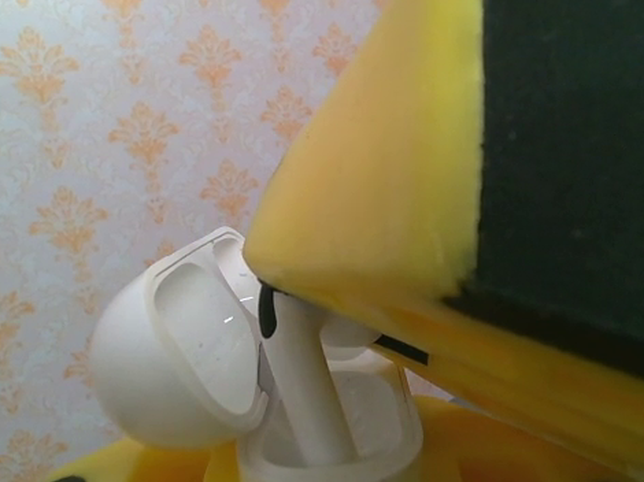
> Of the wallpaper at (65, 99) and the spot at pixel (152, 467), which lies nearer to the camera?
the spot at pixel (152, 467)
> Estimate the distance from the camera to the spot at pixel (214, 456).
7.2cm
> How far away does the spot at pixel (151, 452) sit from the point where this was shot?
7.3cm
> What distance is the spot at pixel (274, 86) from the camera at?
52.3cm
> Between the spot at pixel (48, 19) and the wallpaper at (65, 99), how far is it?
5.9cm
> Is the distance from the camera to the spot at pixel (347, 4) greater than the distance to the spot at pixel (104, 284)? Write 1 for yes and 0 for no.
1
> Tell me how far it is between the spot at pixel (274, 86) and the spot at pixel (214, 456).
48.6cm
